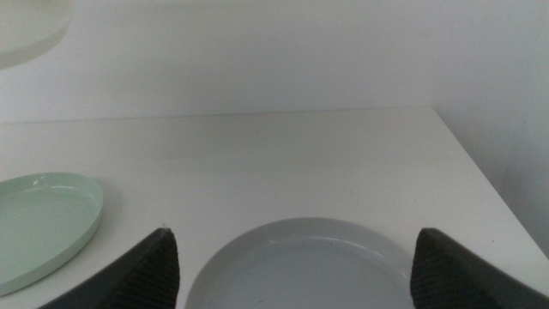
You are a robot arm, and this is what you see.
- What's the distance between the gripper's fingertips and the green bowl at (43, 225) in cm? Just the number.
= 38
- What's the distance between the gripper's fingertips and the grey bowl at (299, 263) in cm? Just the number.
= 23
